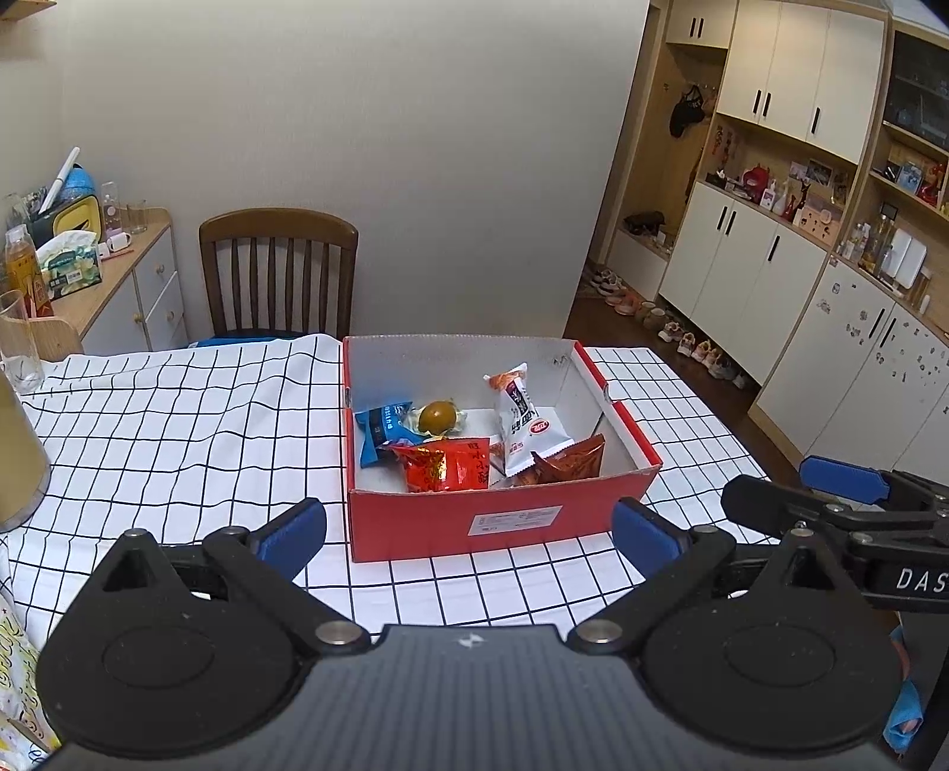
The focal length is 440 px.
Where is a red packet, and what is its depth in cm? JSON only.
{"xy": [447, 471], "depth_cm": 39.2}
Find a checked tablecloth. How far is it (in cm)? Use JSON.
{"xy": [178, 427], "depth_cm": 43.9}
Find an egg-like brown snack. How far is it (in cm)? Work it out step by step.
Pixel: (437, 417)
Edges: (417, 418), (458, 418)
Size in the image = 458 - 417 = 41 px
Actual size ~ 4.7 cm
Depth = focal length * actual size / size in the image = 440 * 4.7 / 41 = 50.4 cm
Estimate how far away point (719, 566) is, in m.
0.075
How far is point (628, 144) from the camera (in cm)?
259.3
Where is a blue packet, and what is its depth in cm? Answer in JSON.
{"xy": [381, 429], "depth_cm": 45.7}
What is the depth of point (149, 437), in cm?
41.6
